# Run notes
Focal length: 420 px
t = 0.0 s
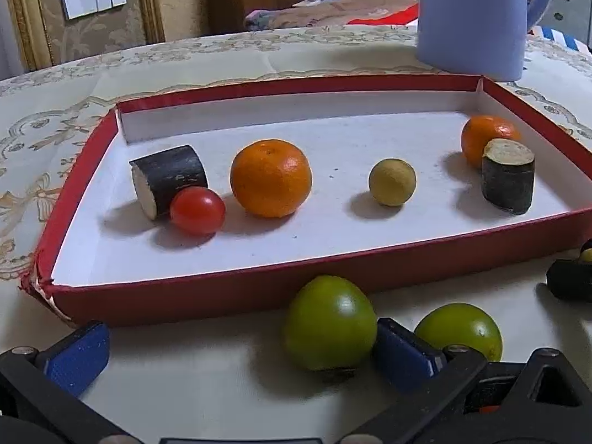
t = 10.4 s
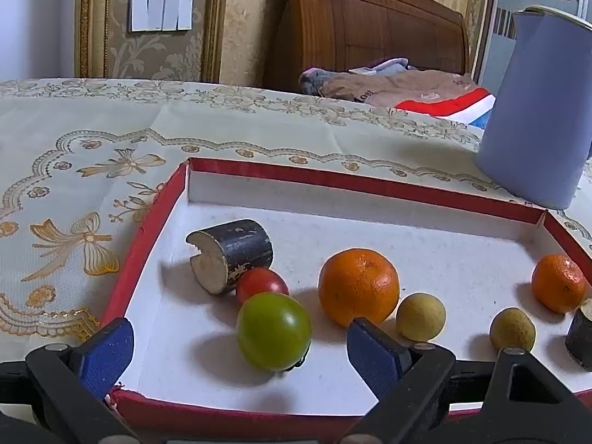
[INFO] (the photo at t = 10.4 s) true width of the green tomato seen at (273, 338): 1.3in.
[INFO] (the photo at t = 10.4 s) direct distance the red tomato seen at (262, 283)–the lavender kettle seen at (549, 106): 16.4in.
